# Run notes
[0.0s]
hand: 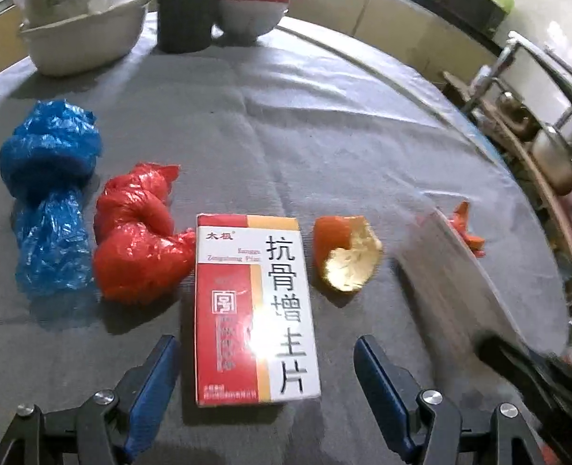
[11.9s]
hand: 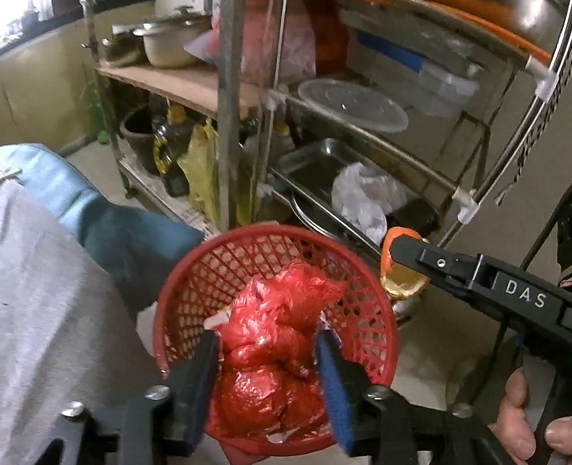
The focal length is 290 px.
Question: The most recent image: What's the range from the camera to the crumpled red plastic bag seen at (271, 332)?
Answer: 10.8 cm

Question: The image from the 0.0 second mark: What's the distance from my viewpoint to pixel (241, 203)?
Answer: 19.3 cm

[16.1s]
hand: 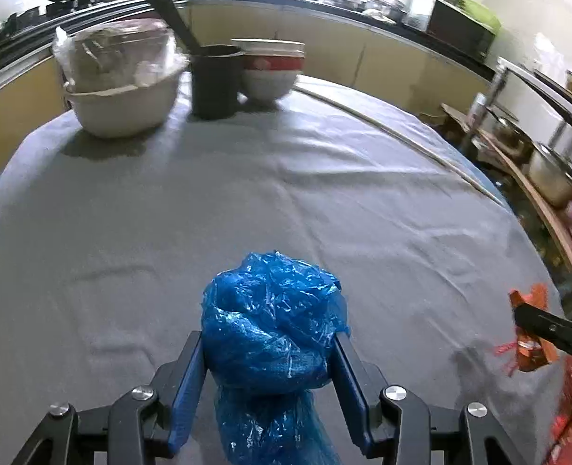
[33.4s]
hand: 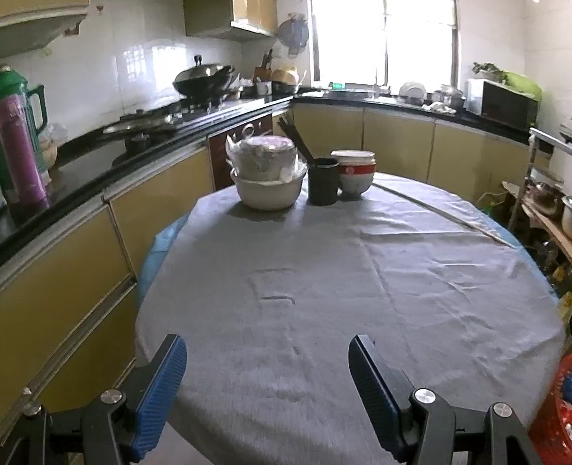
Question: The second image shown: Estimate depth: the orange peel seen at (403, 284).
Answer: 18.1 cm

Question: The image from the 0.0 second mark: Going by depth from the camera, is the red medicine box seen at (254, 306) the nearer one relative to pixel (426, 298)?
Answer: yes

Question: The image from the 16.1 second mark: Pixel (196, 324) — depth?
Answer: 19.7 cm

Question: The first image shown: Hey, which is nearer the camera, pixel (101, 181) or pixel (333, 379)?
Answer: pixel (333, 379)

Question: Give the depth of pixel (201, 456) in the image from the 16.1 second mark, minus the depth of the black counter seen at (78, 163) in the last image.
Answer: -53.3 cm

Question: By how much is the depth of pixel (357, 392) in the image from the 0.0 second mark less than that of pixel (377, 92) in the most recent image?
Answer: 161.1 cm

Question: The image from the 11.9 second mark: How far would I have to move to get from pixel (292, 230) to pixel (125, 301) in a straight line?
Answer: 19.8 cm

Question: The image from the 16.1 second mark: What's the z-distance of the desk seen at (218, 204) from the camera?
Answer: 28.1 cm

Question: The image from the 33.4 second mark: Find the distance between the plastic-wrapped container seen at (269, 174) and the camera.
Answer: 63.3 cm

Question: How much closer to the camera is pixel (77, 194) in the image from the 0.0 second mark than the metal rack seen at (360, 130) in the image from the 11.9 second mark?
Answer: 21.0 cm

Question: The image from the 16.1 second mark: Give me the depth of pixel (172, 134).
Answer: 35.4 cm

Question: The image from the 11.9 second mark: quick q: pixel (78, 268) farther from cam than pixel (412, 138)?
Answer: no

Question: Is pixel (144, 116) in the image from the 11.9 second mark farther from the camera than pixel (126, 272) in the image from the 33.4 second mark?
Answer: yes

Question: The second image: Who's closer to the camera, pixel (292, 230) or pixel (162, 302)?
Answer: pixel (162, 302)

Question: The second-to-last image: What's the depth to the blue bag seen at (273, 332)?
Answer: 10.0 cm

